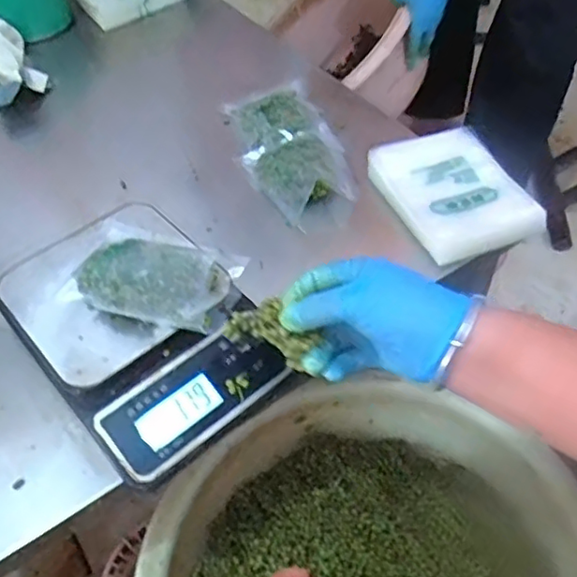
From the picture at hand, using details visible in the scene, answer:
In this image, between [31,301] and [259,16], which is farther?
[259,16]

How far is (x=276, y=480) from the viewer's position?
0.61 m

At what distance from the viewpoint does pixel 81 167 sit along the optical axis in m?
0.67

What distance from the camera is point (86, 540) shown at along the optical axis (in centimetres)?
82.2

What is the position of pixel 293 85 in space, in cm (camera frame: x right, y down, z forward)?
(0.6, -22.8, 69.1)

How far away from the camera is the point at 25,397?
47.2 cm

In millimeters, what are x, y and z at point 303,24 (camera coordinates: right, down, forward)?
(29, -496, 1158)

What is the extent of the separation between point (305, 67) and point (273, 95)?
5.9 cm

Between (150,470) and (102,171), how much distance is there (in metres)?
0.36

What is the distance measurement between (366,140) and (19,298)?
38.1 cm

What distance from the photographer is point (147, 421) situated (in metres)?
0.43

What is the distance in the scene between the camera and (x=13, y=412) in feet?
1.53

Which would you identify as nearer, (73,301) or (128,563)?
(73,301)

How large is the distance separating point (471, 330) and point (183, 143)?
42.7 centimetres

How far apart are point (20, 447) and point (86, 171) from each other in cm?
32.2

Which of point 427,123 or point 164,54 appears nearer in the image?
point 164,54

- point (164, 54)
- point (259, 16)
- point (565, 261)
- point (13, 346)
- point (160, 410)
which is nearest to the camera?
point (160, 410)

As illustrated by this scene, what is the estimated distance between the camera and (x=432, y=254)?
21.27 inches

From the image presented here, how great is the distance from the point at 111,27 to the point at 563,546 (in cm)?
81.2

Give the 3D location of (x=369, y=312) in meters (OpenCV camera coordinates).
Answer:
(0.050, 0.015, 0.376)

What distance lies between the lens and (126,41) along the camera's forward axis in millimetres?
824

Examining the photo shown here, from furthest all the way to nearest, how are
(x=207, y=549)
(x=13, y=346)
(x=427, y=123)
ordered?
(x=427, y=123), (x=207, y=549), (x=13, y=346)

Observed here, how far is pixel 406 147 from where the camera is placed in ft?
1.96
